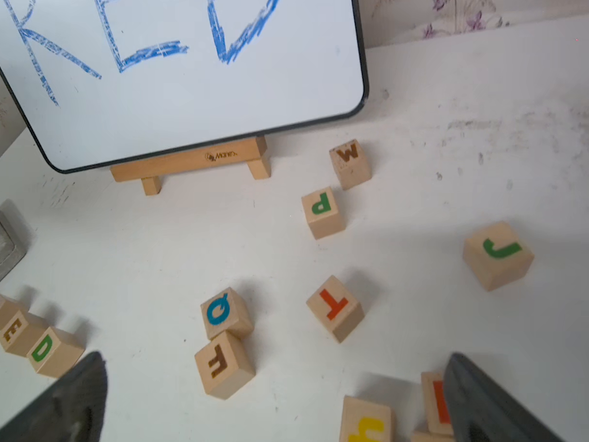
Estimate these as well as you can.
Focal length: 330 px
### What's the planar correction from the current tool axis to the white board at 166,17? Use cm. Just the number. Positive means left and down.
(+11, -8)

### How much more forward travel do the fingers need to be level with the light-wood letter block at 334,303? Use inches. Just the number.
4

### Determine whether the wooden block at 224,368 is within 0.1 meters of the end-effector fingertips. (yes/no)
no

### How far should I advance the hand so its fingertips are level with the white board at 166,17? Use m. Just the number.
0.28

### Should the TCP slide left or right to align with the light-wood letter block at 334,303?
right

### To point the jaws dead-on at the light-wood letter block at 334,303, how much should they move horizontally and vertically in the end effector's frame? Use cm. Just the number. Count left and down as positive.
(-4, +9)

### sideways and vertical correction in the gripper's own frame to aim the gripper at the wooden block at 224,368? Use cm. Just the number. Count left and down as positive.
(+4, +13)

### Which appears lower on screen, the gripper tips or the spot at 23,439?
the spot at 23,439

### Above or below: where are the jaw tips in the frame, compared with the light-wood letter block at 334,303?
below

